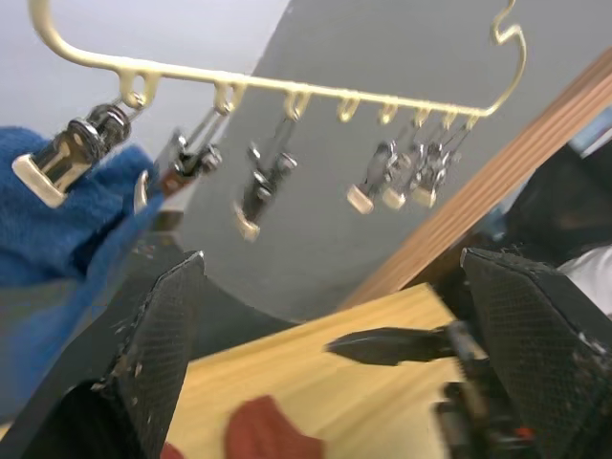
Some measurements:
> Depth order question: does the spot at pixel (241, 393) come after the spot at pixel (559, 110) going away from the camera?
no
> Which is nearest the camera out of the spot at pixel (116, 318) and the spot at pixel (433, 297)?
the spot at pixel (116, 318)
> what is distance between the spot at pixel (559, 110) and the spot at pixel (241, 393)
[cm] No need to be exact.
47 centimetres
> What is the depth value of the spot at pixel (125, 379) (cm)? No need to be exact.
6 centimetres
> Which of the spot at pixel (536, 288) or the spot at pixel (400, 282) is the shorter distance from the camera?
the spot at pixel (536, 288)
